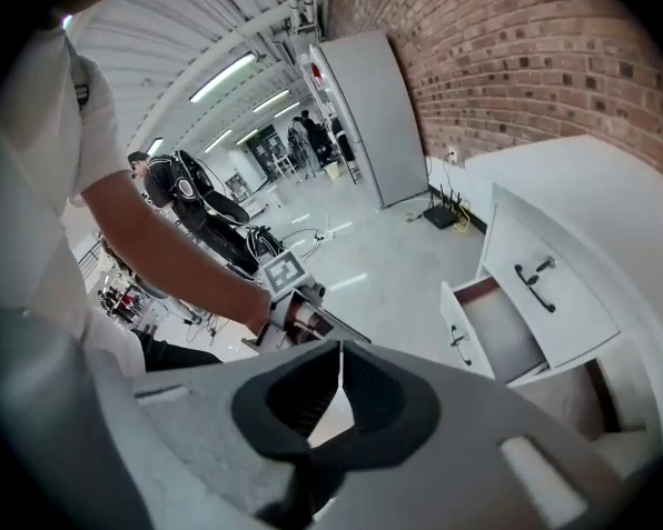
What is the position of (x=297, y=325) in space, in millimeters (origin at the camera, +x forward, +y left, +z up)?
(217, 46, -80)

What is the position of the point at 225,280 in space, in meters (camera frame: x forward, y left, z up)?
(0.226, 0.156, -0.024)

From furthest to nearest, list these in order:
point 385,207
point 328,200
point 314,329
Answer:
point 328,200
point 385,207
point 314,329

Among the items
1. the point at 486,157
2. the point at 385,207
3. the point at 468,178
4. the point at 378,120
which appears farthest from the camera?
the point at 385,207

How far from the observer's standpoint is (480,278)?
1.246 ft

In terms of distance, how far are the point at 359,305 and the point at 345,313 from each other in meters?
0.097

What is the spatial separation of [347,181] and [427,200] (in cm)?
149.2

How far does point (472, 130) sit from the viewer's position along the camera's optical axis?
1.960ft

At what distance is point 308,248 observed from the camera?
155.8 cm

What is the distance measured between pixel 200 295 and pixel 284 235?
6.137 feet

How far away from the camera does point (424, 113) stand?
930 millimetres

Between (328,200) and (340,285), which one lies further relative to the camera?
(328,200)

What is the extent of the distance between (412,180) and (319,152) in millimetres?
2917

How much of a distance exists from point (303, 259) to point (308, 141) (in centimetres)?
320.5

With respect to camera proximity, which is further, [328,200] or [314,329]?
[328,200]

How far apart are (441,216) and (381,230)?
471mm

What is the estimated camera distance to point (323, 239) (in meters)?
1.559

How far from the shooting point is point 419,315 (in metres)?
0.720

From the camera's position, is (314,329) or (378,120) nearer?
(314,329)

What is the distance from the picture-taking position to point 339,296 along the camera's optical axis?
103.6cm

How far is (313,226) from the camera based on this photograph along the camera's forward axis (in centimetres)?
182.7

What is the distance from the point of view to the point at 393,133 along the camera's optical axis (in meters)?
1.121

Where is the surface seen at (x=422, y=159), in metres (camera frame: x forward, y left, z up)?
(1.264, -0.833, 0.979)
